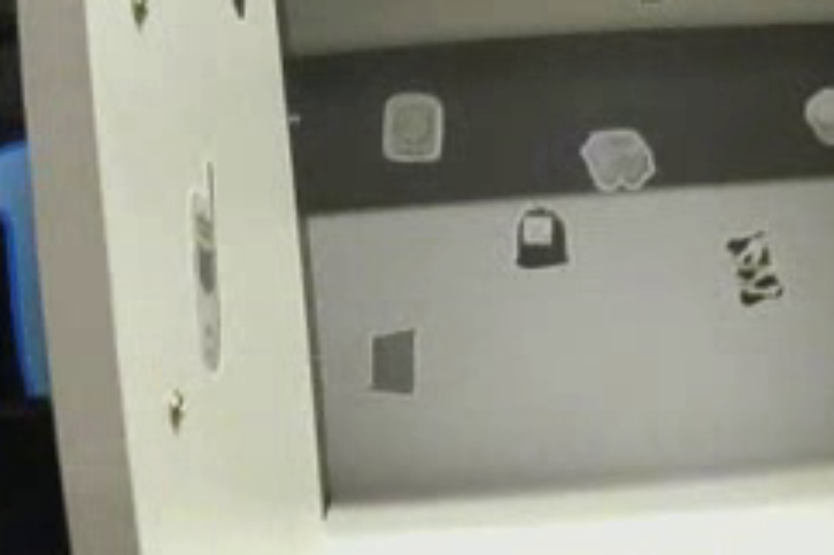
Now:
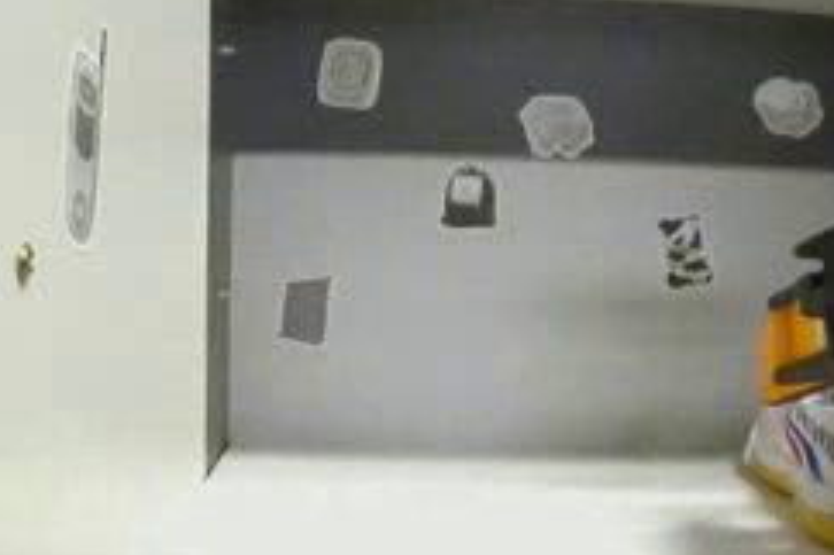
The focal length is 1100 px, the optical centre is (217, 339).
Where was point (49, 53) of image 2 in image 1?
[169, 194]
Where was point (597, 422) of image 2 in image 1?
[683, 443]
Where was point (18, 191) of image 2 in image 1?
[161, 329]
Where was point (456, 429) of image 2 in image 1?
[551, 463]
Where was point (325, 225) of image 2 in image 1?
[404, 278]
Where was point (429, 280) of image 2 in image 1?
[508, 322]
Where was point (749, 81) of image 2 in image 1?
[798, 94]
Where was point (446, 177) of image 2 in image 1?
[516, 220]
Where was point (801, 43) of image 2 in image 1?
out of view
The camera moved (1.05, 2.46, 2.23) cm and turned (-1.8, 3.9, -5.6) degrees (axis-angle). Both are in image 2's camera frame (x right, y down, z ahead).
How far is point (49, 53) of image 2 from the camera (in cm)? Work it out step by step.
Same point in image 1: (169, 194)
Lens distortion: too large to triangulate
Depth ≈ 22.3 cm
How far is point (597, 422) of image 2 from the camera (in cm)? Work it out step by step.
Same point in image 1: (683, 443)
Lens distortion: too large to triangulate
Depth ≈ 68.3 cm
